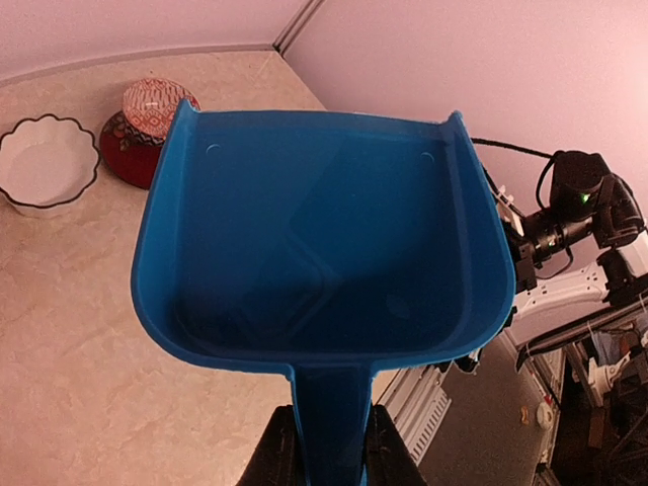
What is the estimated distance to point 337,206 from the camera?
0.415 feet

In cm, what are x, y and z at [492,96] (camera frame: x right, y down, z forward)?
(33.9, -29.7, 62.9)

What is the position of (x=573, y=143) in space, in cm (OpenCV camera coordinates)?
(48.7, -19.7, 56.6)

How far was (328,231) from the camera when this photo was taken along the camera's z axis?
0.12 metres

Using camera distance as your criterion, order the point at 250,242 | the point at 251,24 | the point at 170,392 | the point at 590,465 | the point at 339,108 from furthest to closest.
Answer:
the point at 590,465 → the point at 339,108 → the point at 251,24 → the point at 170,392 → the point at 250,242

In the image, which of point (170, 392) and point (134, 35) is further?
point (134, 35)

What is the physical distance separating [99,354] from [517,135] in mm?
779

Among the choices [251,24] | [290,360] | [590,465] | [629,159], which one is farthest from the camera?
[590,465]

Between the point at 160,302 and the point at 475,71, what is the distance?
0.74 meters

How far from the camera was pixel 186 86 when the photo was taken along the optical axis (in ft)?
1.85

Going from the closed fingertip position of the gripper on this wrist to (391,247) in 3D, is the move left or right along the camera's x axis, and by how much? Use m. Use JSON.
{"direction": "right", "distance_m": 0.022}

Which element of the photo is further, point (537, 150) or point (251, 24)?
point (251, 24)

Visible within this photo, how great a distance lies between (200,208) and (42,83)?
0.52 metres

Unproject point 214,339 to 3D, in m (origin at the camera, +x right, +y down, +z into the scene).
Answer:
(-0.035, 0.030, 0.105)

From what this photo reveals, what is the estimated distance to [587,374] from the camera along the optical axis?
1043 mm

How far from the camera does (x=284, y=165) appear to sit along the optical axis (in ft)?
0.43

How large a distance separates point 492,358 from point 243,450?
601mm

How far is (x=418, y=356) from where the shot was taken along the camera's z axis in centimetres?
8.6

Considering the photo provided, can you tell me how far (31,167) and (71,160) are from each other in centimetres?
5.5

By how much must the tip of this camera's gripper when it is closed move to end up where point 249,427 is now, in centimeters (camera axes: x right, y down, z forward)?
(-8.9, 16.3, 27.8)

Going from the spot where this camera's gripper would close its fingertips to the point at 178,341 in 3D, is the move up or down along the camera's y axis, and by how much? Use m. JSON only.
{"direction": "up", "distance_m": 0.025}

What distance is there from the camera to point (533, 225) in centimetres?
35.9

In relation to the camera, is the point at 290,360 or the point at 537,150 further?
the point at 537,150

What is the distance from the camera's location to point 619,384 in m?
1.00

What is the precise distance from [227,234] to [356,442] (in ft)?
0.26

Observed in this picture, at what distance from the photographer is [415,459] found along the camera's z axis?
47.7cm

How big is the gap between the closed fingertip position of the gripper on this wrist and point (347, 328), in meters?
0.03
